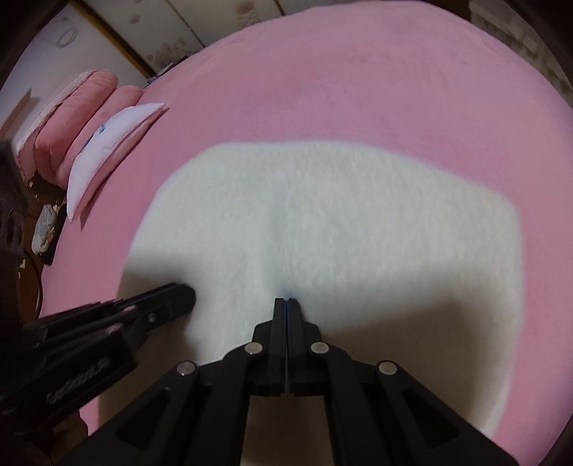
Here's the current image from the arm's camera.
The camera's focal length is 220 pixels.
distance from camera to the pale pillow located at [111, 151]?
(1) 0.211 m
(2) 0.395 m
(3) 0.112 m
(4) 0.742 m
(2) 0.395 m
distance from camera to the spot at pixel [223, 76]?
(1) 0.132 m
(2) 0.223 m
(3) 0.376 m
(3) 0.376 m
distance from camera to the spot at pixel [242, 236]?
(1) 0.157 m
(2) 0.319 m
(1) 0.157 m
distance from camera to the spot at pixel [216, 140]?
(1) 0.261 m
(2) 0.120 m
(1) 0.261 m
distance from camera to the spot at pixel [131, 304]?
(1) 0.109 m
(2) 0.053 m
(1) 0.109 m
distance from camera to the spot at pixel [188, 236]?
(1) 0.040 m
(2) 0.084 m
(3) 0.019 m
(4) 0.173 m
(4) 0.173 m
